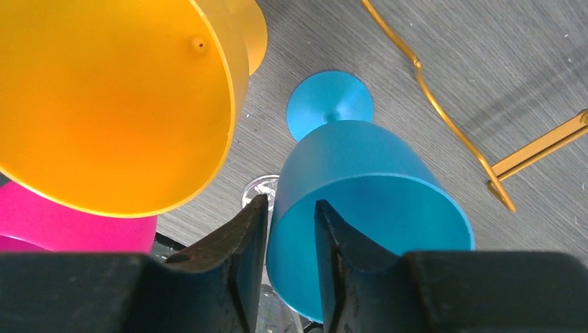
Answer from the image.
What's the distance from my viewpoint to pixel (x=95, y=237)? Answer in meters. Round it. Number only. 0.13
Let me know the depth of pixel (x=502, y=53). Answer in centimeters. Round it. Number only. 24
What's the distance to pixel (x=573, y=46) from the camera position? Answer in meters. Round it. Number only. 0.24
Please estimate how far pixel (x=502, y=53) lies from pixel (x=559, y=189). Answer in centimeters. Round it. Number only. 17
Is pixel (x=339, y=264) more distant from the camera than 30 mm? yes
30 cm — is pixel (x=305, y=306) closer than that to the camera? yes
